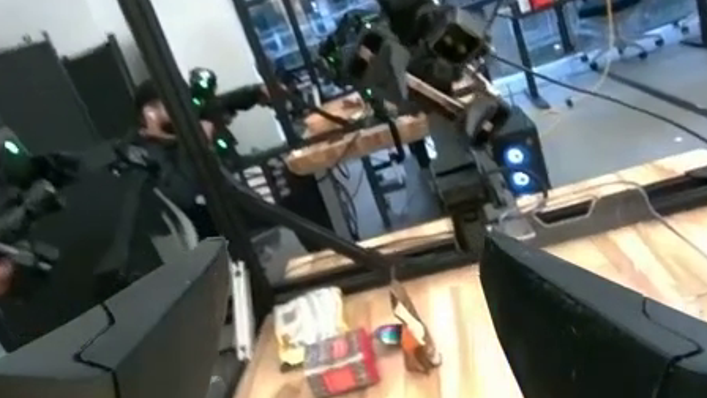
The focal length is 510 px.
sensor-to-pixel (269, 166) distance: 198.8 cm
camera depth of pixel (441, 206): 78.8 cm
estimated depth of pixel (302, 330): 71.9 cm
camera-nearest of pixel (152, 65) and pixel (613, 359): Pixel (613, 359)
